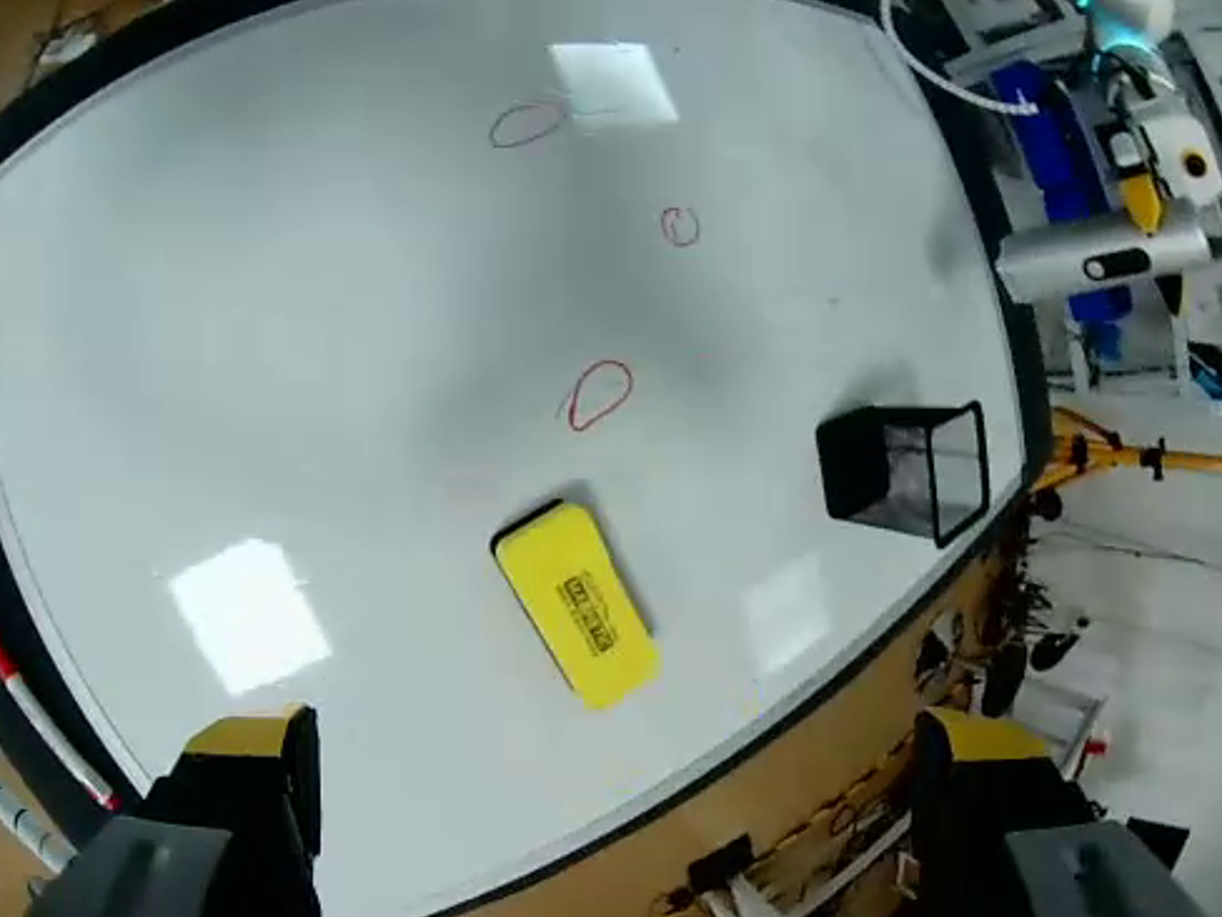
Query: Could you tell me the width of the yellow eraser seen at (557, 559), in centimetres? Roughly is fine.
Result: Looks like 5 centimetres.
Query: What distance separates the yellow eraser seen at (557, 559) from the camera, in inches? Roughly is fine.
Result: Its depth is about 10 inches.
